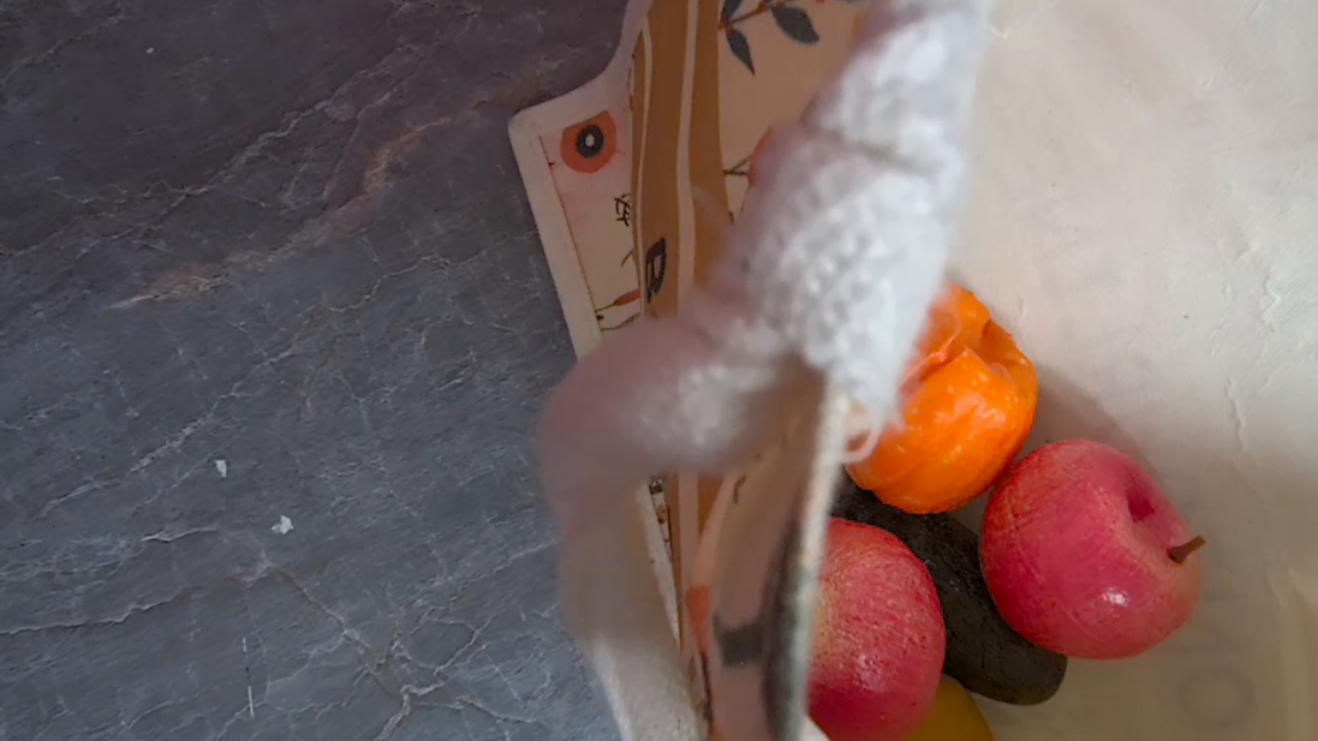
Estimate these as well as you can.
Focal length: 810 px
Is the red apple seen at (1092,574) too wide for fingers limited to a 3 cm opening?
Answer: Yes.
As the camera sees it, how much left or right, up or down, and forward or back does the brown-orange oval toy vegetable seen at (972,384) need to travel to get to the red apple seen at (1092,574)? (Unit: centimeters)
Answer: 3.2 cm right / 5.1 cm down / 1.2 cm back.
